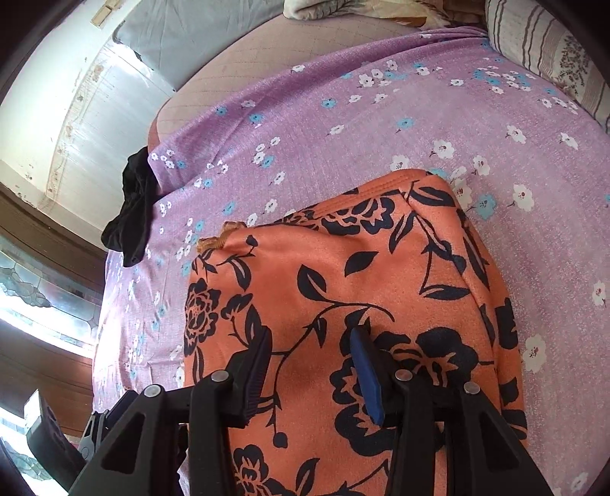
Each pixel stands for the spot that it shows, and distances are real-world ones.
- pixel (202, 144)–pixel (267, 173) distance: 24.3cm
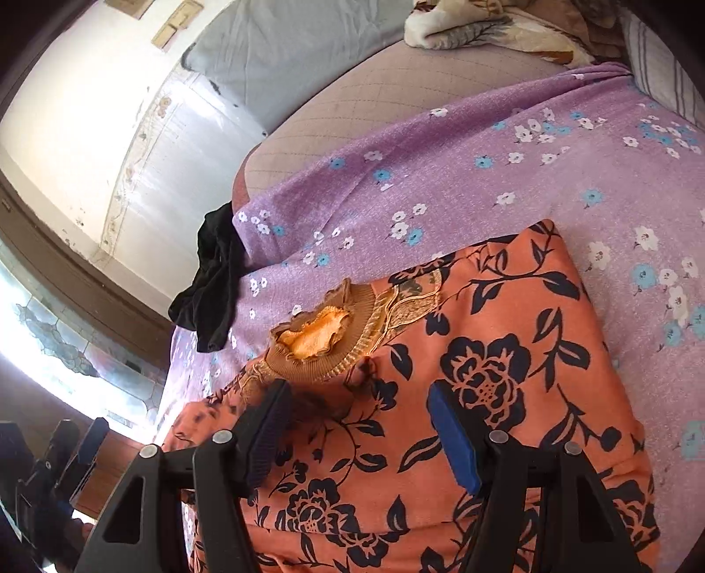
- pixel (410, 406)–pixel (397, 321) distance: 8.1cm
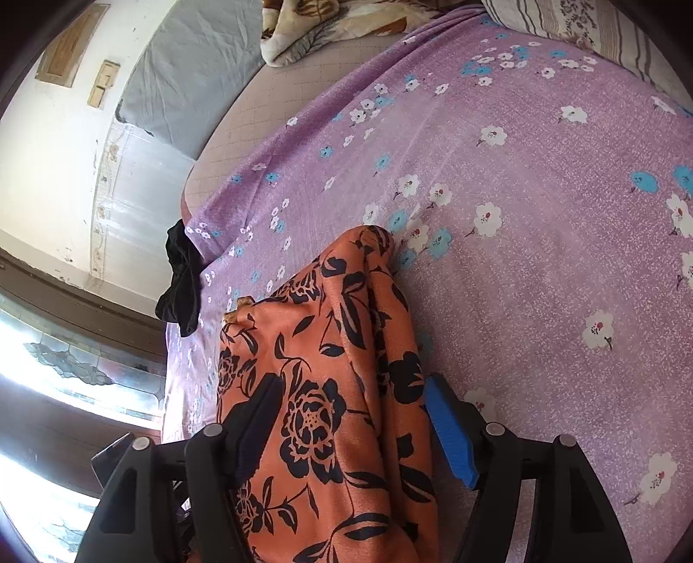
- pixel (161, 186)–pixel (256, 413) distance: 214.8cm
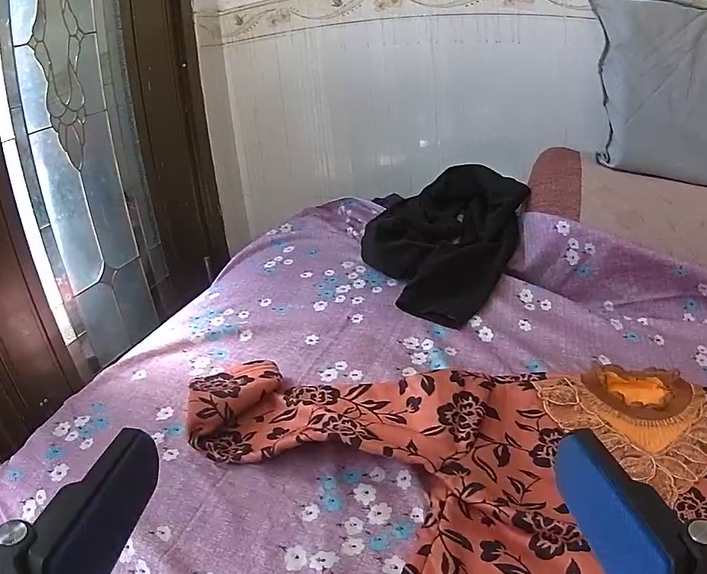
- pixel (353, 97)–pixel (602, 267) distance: 69.8cm
